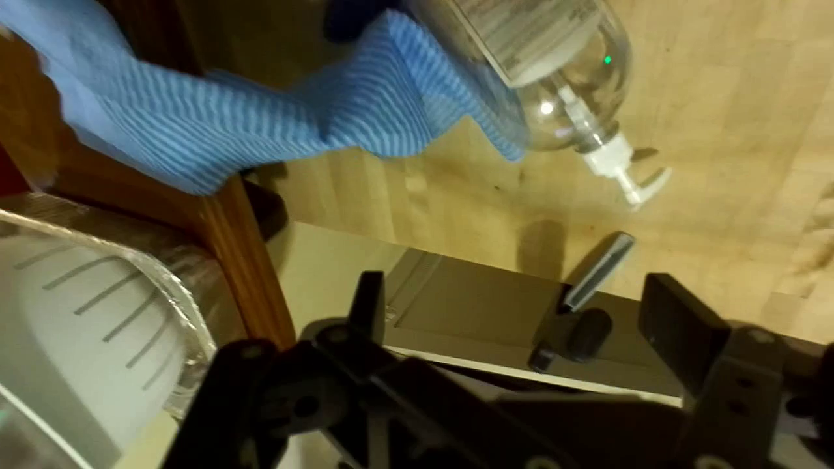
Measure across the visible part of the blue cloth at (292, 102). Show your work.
True size: about 31.8 cm
Opposite edges: (60, 94), (519, 110)
Size in pixels = sqrt((519 - 60)^2 + (110 - 94)^2) = 459 px
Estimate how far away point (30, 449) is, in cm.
32.1
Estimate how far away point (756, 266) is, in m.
0.375
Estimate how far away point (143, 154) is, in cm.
32.3
